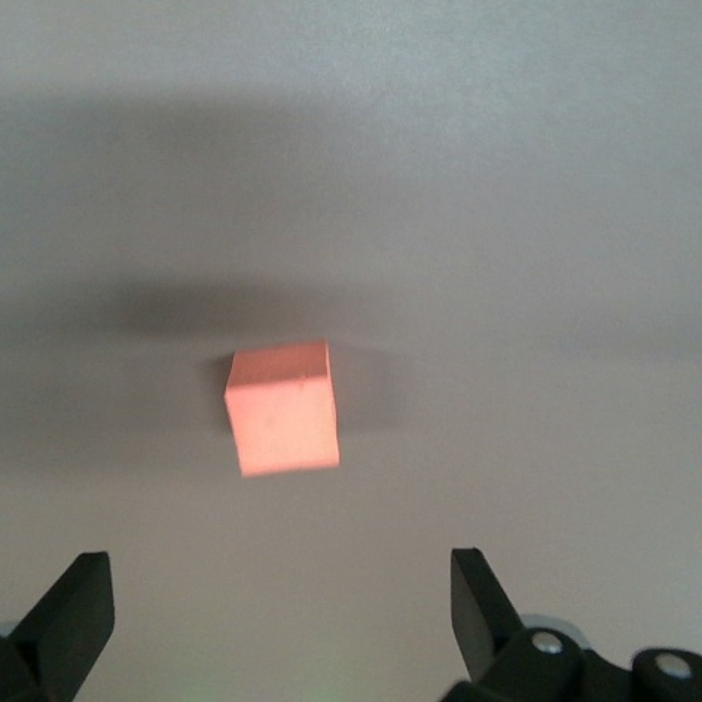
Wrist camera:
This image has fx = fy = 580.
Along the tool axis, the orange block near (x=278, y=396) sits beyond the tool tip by 18.3 centimetres.
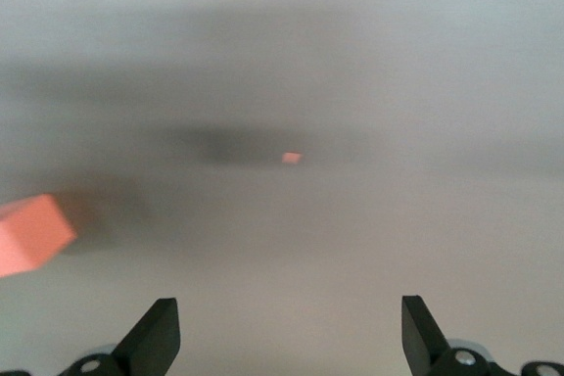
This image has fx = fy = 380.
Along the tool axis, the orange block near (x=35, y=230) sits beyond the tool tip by 23.0 centimetres.
